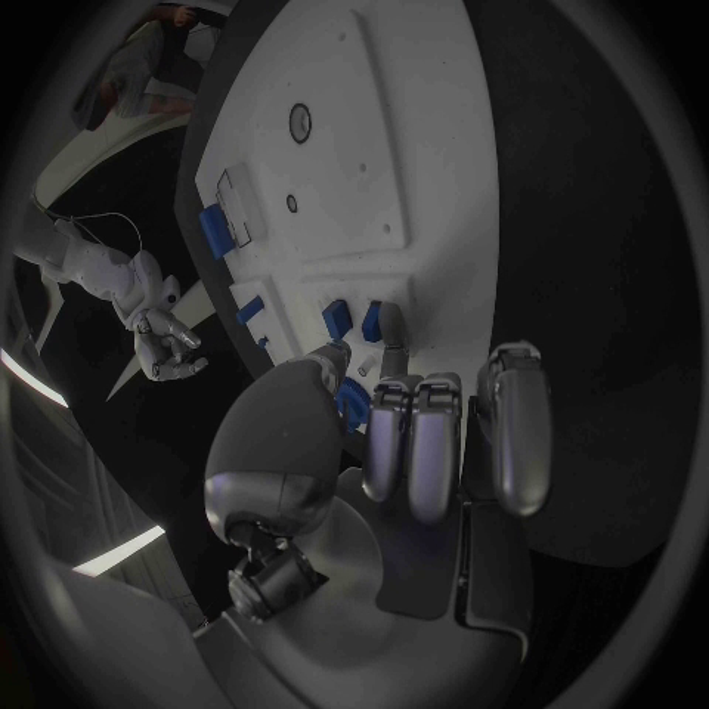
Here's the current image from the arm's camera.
1. From the viewpoint of this shot, is point (371, 206) under 5 cm away?
No
2. Guess how far point (402, 300) is from the lens. Tell me briefly.
Looks like 12.5 cm.
3. Of point (276, 340) and point (341, 303), which sits deeper in the scene? Tell me briefly.
Point (276, 340).
4. What is the depth value of point (370, 188)? Tell me briefly.
9.6 cm, roughly.
5. Please tell me the depth of point (498, 225) as seen from the camera. Tell me briefly.
Approximately 7.5 cm.
6. Measure the straight-line distance from point (341, 303) to point (370, 188). Tell me briefly.
Around 7.5 cm, point to point.
